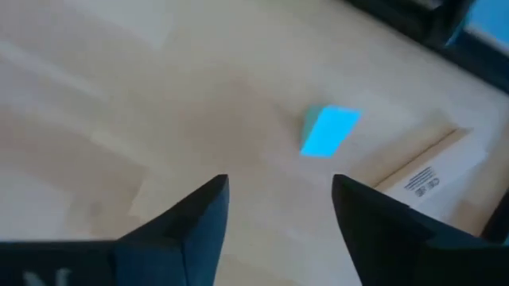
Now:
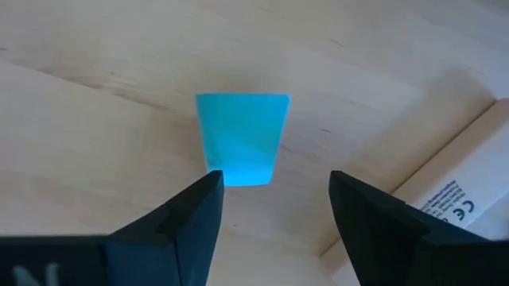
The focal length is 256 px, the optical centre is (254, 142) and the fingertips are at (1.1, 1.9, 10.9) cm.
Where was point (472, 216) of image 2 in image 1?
[438, 187]
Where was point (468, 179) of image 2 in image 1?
[439, 167]
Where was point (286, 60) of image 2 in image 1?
[353, 93]
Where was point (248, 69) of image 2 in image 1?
[334, 95]
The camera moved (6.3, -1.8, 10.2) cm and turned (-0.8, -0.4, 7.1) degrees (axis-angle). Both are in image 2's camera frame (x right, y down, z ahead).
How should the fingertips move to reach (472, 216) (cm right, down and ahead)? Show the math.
Same point in image 1: (438, 187)
Lens distortion: small
Without the rotation = (438, 187) rotated by (0.8, 0.4, -7.1) degrees = (444, 160)
Parallax in y = 160 − 216 = -56 px
Pixels from centre = 160 − 142 = 18 px
Depth = (focal length × move down − pixels from centre × move ahead) ÷ parallax = (256 × (-1.8) − 18 × 10.2) ÷ (-56) = (-460.8 − 183.6) ÷ (-56) = -644.4 ÷ (-56) = 11.5 cm
Right of the camera = (x − centre x) × depth ÷ focal length = (472 − 254) × 11.5 ÷ 256 = 9.8 cm
Down from the camera = (y − centre y) × depth ÷ focal length = (216 − 142) × 11.5 ÷ 256 = 3.3 cm
Offset = (right, down, depth) − fingertips = (9.8, 3.3, 11.5) − (1.1, 1.9, 10.9) = (8.7, 1.4, 0.6) cm
Between the fingers? no
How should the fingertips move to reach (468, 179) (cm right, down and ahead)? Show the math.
Same point in image 1: (439, 167)
Lens distortion: small
Without the rotation = (439, 167) rotated by (0.8, 0.4, -7.1) degrees = (443, 140)
Parallax in y = 140 − 179 = -39 px
Pixels from centre = 140 − 142 = -2 px
Depth = (focal length × move down − pixels from centre × move ahead) ÷ parallax = (256 × (-1.8) − (-2) × 10.2) ÷ (-39) = (-460.8 − (-20.4)) ÷ (-39) = -440.4 ÷ (-39) = 11.3 cm
Right of the camera ≈ 9.6 cm
Down from the camera ≈ 1.7 cm
Offset = (right, down, depth) − fingertips = (9.6, 1.7, 11.3) − (1.1, 1.9, 10.9) = (8.5, -0.2, 0.4) cm
Between the fingers? no
